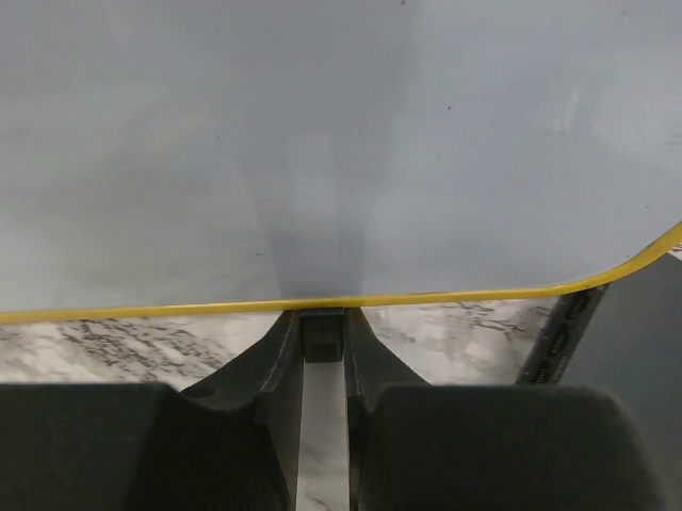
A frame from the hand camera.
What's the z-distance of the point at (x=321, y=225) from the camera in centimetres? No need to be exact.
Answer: about 16 centimeters
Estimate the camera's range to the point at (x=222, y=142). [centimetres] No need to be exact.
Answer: about 15 centimeters
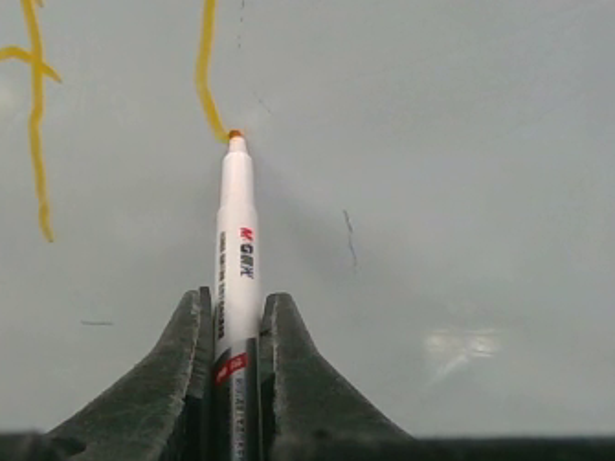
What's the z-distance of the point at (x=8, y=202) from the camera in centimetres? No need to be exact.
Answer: about 22 centimeters
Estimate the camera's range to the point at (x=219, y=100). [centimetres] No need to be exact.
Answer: about 19 centimeters
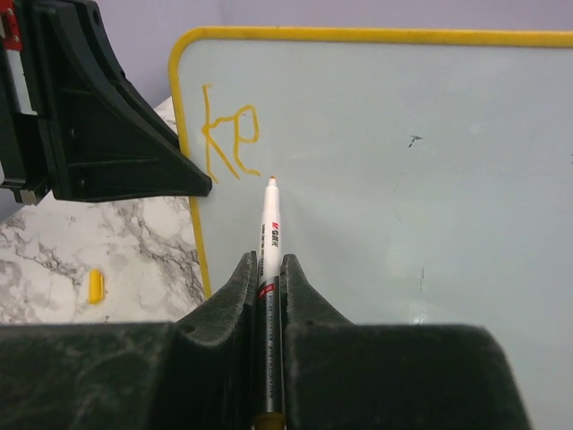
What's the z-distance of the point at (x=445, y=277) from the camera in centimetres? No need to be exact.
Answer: about 21 centimeters
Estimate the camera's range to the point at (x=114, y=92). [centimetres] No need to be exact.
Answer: about 19 centimeters
